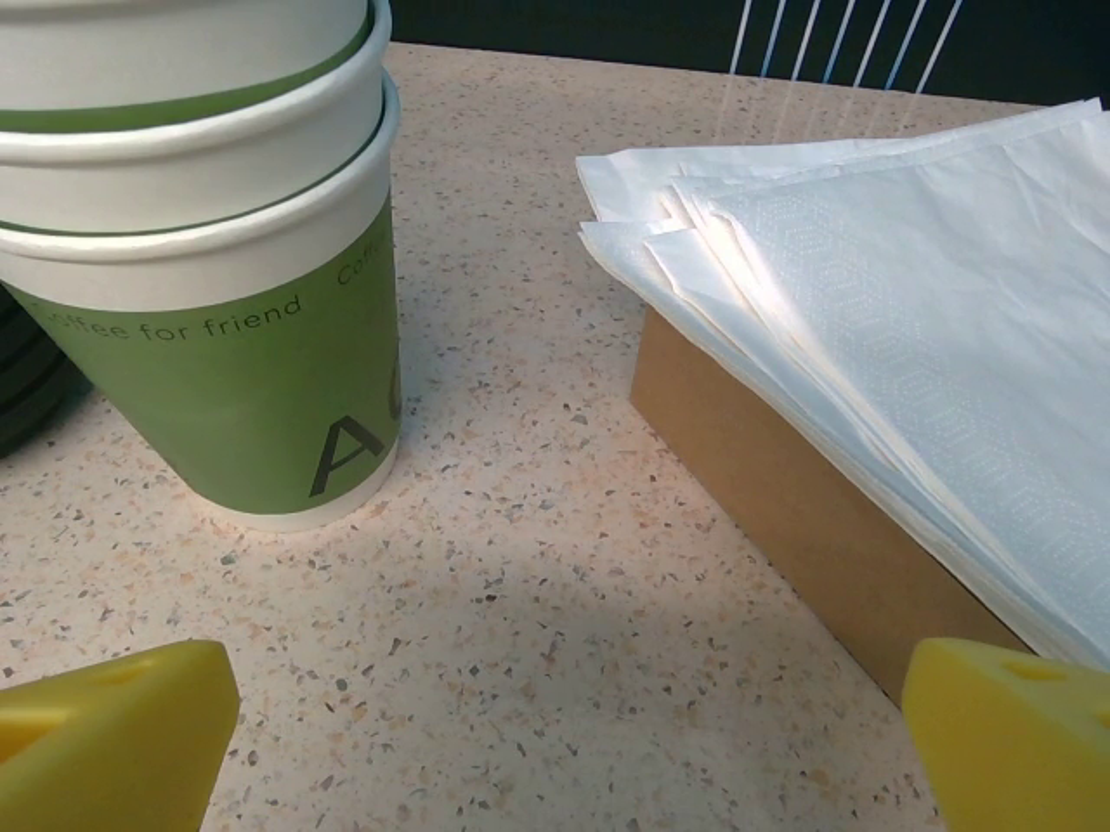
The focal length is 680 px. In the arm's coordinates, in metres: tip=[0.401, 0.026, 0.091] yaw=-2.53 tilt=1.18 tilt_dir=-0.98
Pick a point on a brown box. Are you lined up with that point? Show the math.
Brown box: at (781, 503)
Spot straight below the gripper: (544, 807)
Offset right in the picture ≈ 0.058 m
Offset up in the picture ≈ 0.064 m
Picture right, in the arm's axes = (cos(yaw), sin(yaw)) = (cos(-2.53), sin(-2.53)) = (-0.819, -0.574)
Picture up, in the arm's axes = (-sin(yaw), cos(yaw)) = (0.574, -0.819)
Move = offset right × picture right + offset up × picture up = 0.058 × (-0.819, -0.574) + 0.064 × (0.574, -0.819) = (-0.011, -0.086) m
Target = tip + move = (0.401, 0.026) + (-0.011, -0.086) = (0.390, -0.060) m
Length of the move = √((-0.011)² + (-0.086)²) = 0.087 m
Lined up (within 0.02 m)? 0.087 ≥ 0.02, so no
